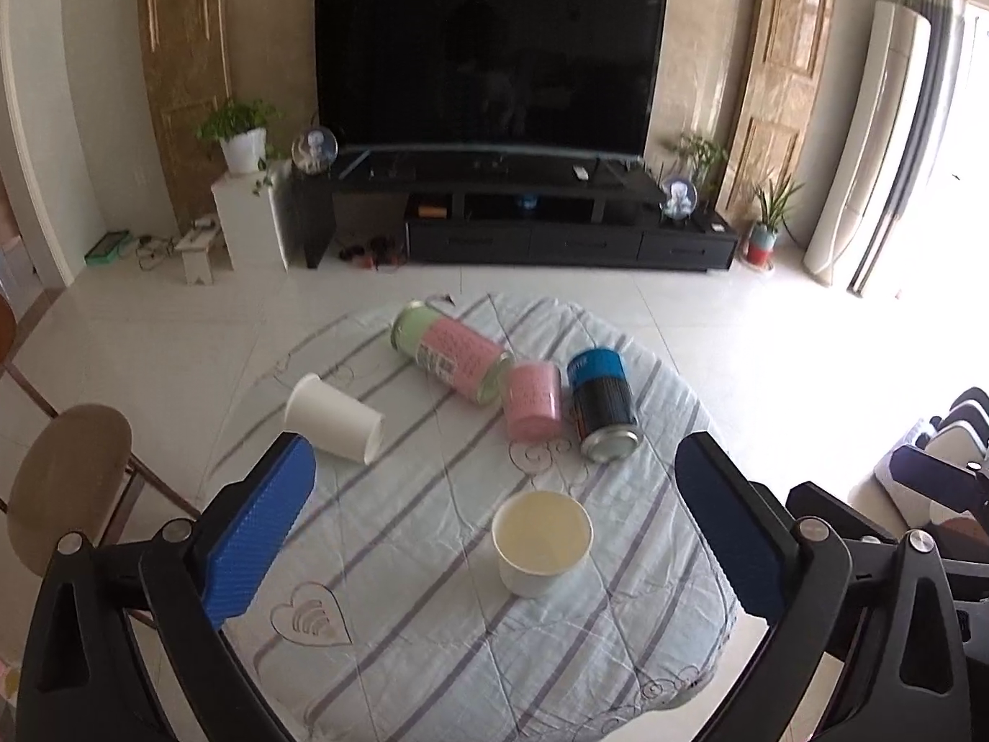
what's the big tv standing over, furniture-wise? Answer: it's above a long, low black tv stand.
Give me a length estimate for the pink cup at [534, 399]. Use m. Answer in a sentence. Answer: Taking its longest dimension, the pink cup at [534, 399] measures about 0.090 m.
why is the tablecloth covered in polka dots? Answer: it isn't, the tablecloth has diagonal stripes.
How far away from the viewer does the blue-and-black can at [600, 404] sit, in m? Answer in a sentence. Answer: The blue-and-black can at [600, 404] appears at a camera distance of 0.420 m.
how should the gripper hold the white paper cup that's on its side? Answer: gently, so it doesn't crush
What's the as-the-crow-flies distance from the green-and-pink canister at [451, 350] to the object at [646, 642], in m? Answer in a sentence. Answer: A string stretched from the green-and-pink canister at [451, 350] to the object at [646, 642] would measure 0.347 m.
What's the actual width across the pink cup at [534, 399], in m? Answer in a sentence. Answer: The estimated width of the pink cup at [534, 399] is 0.062 m.
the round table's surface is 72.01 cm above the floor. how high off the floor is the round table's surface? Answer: it's 72.01 cm above the floor.
